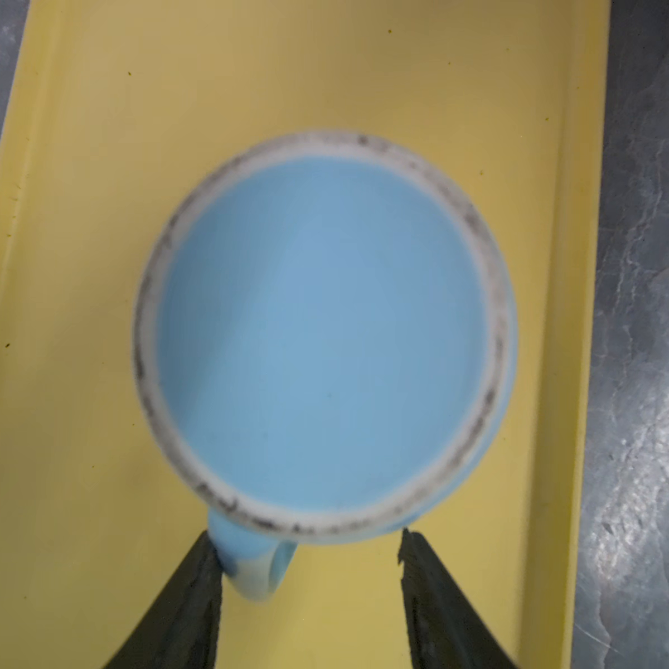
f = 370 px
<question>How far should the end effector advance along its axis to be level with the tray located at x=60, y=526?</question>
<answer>approximately 6 cm</answer>
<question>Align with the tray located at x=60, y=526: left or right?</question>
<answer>left</answer>
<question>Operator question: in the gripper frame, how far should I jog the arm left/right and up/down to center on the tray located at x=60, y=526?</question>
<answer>left 12 cm and down 6 cm</answer>
